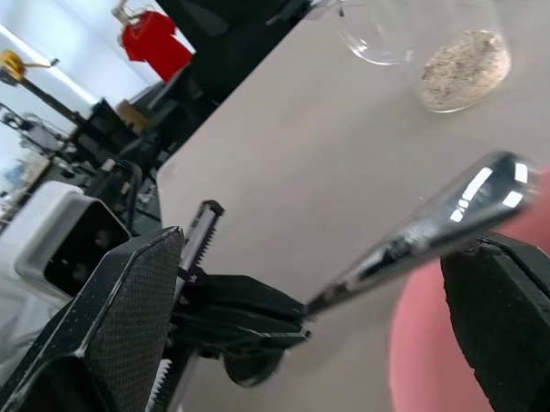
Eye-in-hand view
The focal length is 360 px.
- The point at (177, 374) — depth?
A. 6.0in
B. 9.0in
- A
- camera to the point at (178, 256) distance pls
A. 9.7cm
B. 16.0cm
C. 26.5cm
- A
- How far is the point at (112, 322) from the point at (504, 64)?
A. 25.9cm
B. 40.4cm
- A
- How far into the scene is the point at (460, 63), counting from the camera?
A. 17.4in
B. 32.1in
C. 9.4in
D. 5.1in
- C
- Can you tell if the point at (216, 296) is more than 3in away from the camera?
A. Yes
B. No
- A
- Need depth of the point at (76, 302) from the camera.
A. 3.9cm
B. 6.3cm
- B
